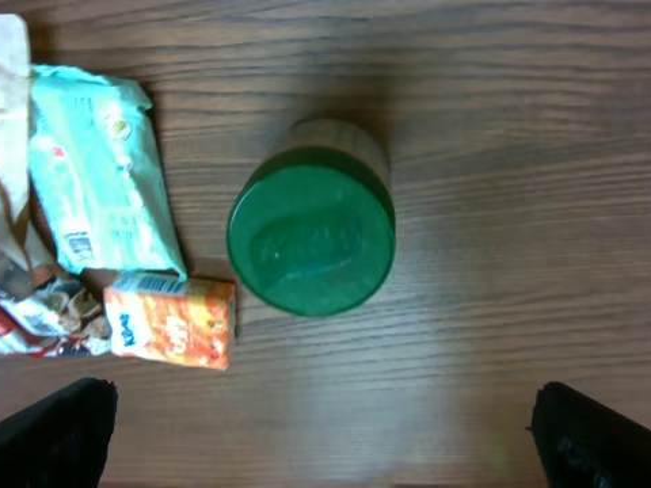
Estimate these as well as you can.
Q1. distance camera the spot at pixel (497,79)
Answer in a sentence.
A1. Measured from the camera, the spot at pixel (497,79) is 8 inches away.

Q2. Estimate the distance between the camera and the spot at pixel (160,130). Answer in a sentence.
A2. Measured from the camera, the spot at pixel (160,130) is 9 inches away.

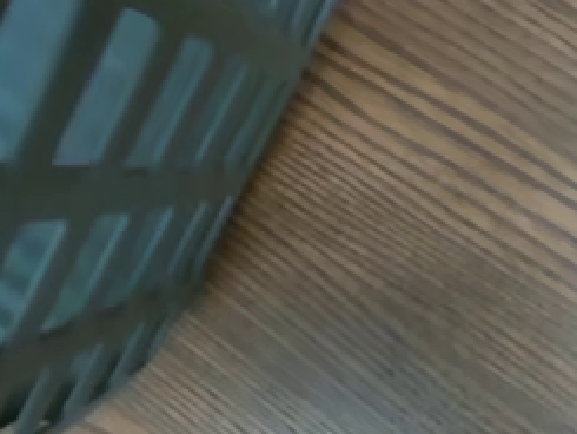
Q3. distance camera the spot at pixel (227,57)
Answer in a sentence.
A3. Measured from the camera, the spot at pixel (227,57) is 7 inches away.

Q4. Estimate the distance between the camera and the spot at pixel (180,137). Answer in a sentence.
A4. Measured from the camera, the spot at pixel (180,137) is 7 inches away.

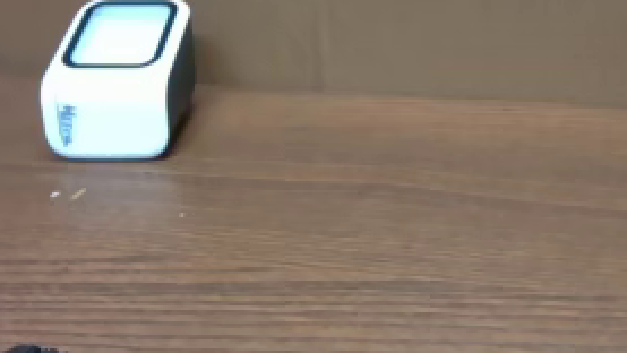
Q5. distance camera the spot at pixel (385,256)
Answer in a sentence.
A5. Measured from the camera, the spot at pixel (385,256) is 17 inches away.

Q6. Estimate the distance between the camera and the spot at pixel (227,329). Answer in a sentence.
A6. Measured from the camera, the spot at pixel (227,329) is 15 inches away.

